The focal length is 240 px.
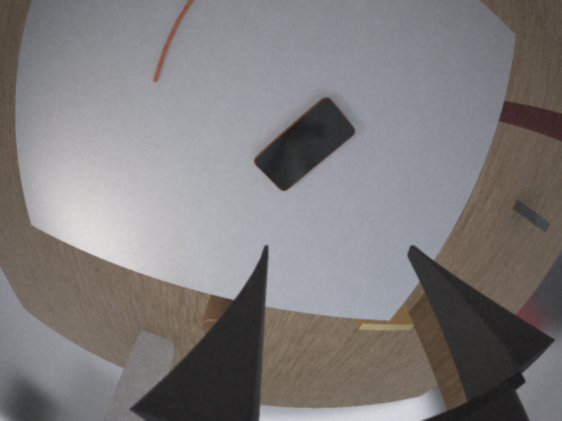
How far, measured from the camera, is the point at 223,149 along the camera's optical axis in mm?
327

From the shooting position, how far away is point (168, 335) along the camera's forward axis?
209.6 cm

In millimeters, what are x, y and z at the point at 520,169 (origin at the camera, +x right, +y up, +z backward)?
(1978, 338, -1205)

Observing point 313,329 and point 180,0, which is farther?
point 313,329

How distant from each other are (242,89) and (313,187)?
0.176m

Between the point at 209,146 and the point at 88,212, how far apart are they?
31.9 cm

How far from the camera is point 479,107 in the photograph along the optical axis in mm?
276

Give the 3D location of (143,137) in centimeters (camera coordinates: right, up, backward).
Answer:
(-21.6, 11.5, -31.5)

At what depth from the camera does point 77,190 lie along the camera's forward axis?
1.165ft

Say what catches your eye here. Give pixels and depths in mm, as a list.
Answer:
- phone (305,144): 314 mm

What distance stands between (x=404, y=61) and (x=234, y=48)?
240mm

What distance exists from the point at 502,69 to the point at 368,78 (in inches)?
11.65

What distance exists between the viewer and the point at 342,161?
333 mm

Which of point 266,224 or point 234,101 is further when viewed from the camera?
point 266,224

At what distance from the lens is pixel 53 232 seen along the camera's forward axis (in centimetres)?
40.7

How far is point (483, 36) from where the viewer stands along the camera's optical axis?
0.215 m

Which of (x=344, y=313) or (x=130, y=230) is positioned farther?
(x=344, y=313)

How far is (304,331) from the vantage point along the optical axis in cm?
195.9
